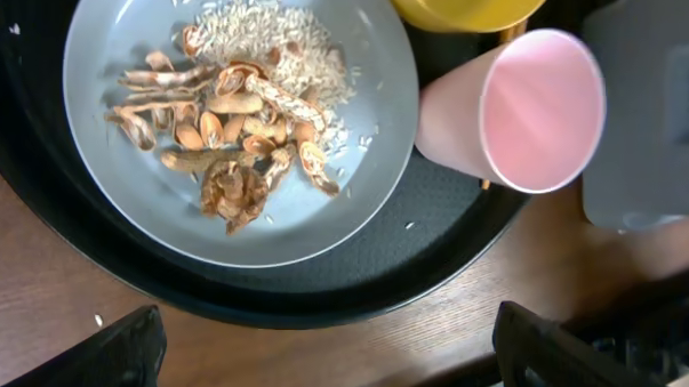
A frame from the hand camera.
- Can you tell me the distance from the gripper's fingers to the grey round plate at (307, 225)?
1. 9.6 centimetres 2. 6.7 centimetres 3. 13.7 centimetres
- 3
- Does the TCP fall short of the small pink cup at (537, 106) after 31 centimetres along its heading?
1. No 2. Yes
- 1
- Align with the small pink cup at (537, 106): left or right?
1. right 2. left
- 1
- In the tool frame, where vertically is the small pink cup at (537, 106) compared with the gripper's line of pointing?
1. down 2.2 centimetres 2. up 2.2 centimetres
- 2
